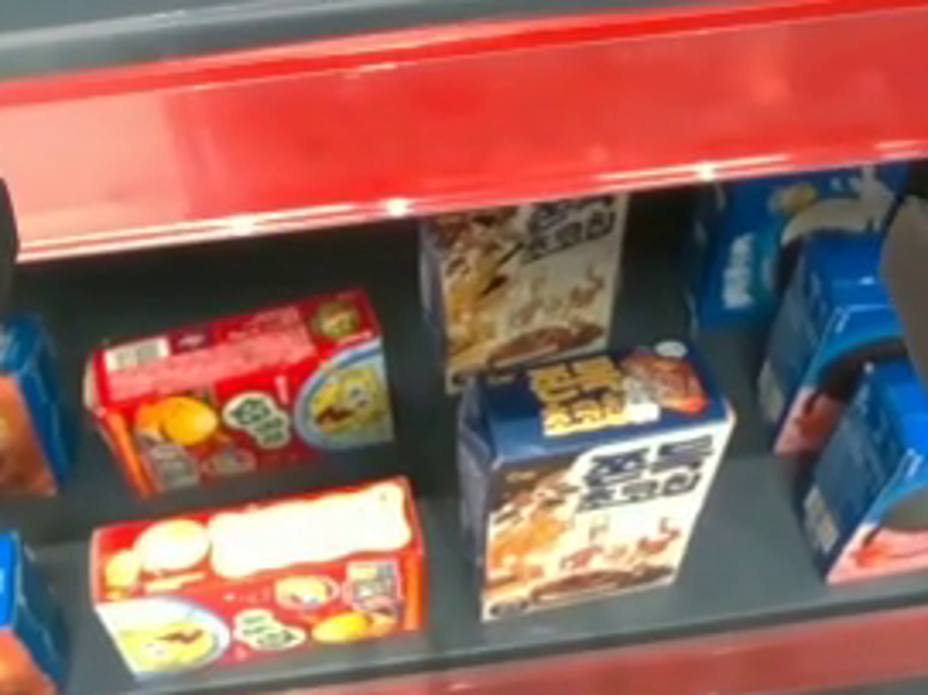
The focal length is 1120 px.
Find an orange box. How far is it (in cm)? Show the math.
Pixel: (272, 576)
Edge pixels: (98, 607), (423, 553)
Size in the image = √((423 - 98)² + (607 - 553)²) = 329 px
Physical size ≈ 15.4 cm
Distance from the camera = focal length · physical size / size in the image = 1120 · 15.4 / 329 = 52.4 cm
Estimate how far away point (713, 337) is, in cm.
68.5
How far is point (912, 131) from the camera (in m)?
0.261
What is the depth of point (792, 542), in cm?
61.0
